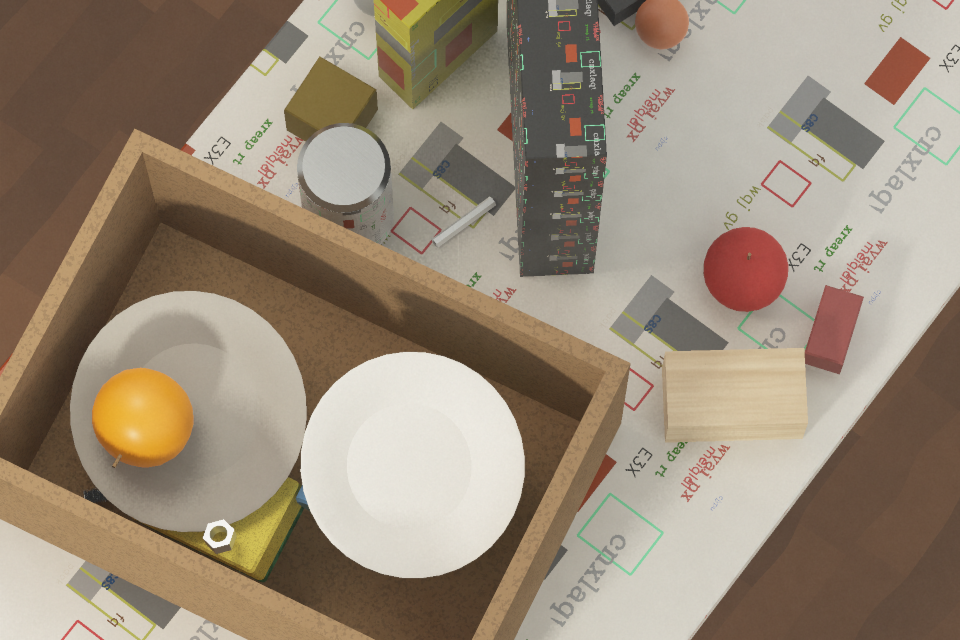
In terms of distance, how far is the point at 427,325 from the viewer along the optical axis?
2.772 m

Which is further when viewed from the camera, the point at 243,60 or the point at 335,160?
the point at 243,60

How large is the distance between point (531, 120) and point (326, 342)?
323mm

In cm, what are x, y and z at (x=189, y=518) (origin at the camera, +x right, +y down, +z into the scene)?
(-20.1, 13.7, 270.5)

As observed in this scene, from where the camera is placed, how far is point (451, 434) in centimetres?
269.0

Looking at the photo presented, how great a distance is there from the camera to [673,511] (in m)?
2.808

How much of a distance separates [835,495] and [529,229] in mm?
874

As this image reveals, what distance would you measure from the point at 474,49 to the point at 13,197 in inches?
32.94

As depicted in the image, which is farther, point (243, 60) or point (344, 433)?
point (243, 60)

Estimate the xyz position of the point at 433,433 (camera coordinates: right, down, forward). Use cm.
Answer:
(-3.2, 7.8, 268.8)

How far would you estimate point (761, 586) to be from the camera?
3.512 meters

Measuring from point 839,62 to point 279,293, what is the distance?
449 mm

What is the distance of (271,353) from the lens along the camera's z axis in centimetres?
270.1

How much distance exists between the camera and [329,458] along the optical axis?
2667 mm

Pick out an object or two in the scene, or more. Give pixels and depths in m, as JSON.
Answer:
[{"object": "plate", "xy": [225, 400], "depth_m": 2.718}, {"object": "cube", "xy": [329, 101], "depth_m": 2.838}]

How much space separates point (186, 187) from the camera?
2.733 metres

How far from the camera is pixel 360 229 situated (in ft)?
9.151

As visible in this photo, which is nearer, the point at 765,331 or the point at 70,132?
the point at 765,331
